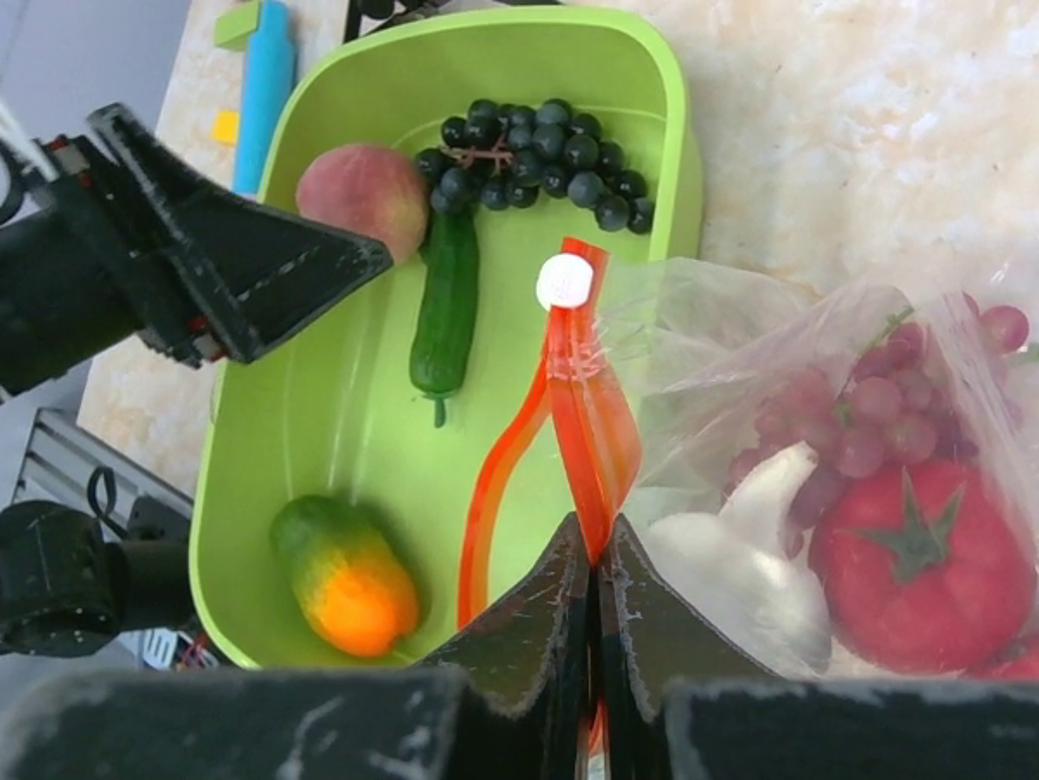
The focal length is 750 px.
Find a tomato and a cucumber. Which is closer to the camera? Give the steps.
Tomato: at (920, 559), depth ≈ 26.3 cm
Cucumber: at (451, 250), depth ≈ 43.5 cm
Depths: 26.3 < 43.5
Answer: tomato
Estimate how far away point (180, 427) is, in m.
0.594
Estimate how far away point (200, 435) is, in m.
0.578
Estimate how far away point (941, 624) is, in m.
0.256
